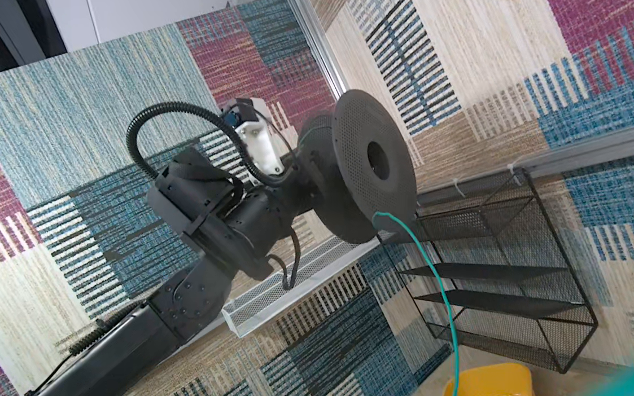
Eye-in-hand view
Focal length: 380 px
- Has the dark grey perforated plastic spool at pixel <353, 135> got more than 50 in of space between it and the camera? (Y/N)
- N
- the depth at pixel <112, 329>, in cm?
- 38 cm
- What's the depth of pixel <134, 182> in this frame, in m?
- 0.77 m
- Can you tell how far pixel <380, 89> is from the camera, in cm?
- 86 cm
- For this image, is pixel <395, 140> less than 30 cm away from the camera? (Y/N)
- N
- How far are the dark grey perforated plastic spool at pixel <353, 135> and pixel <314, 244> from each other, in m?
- 0.43 m
